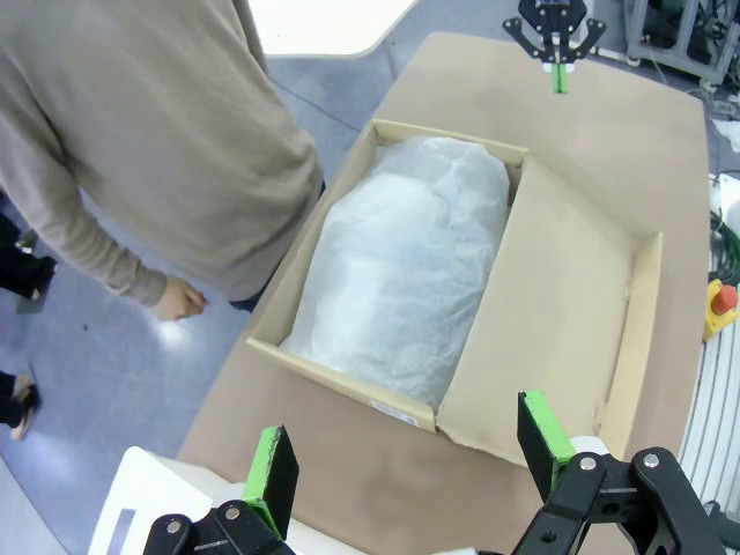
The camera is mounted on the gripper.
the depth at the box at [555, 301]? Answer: approximately 42.6 cm
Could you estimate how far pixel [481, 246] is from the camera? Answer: approximately 45.6 cm
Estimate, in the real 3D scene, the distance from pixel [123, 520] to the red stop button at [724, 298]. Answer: approximately 88.3 cm
